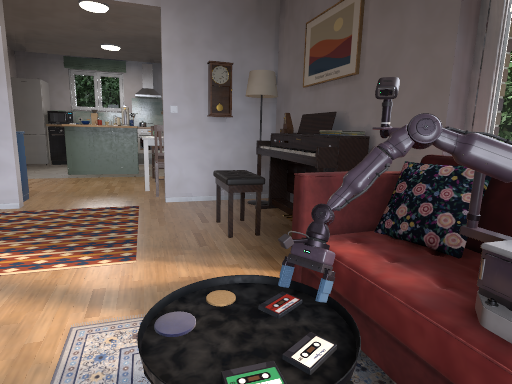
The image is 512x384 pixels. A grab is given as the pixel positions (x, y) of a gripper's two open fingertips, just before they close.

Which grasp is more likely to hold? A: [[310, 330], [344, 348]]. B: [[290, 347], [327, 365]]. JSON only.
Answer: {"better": "B", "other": "misses"}

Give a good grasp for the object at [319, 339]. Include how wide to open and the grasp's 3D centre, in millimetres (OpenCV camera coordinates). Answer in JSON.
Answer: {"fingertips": [[292, 344], [329, 364]], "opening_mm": 84, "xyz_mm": [106, 316, 641]}

